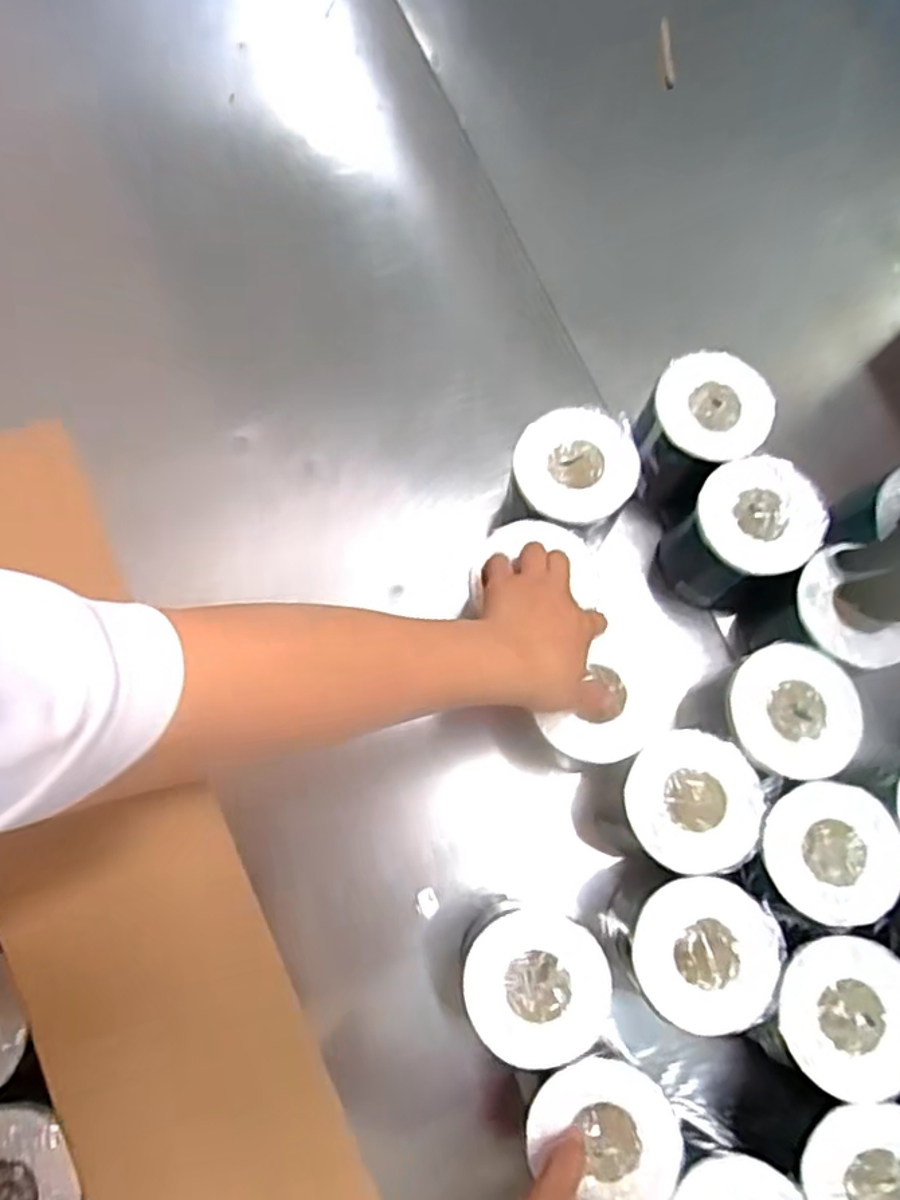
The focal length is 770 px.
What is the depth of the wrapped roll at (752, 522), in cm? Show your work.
Edges: (655, 567), (818, 492)
Actual size ≈ 14.8 cm
Size in pixels = √((818 − 655)² + (567 − 492)²) = 179 px
Depth = focal length × actual size ÷ size in pixels = 770 × 14.8 ÷ 179 = 63.7 cm
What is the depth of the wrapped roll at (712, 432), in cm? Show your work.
Edges: (638, 498), (772, 392)
Actual size ≈ 14.5 cm
Size in pixels = √((772 − 638)² + (498 − 392)²) = 171 px
Depth = focal length × actual size ÷ size in pixels = 770 × 14.5 ÷ 171 = 65.3 cm
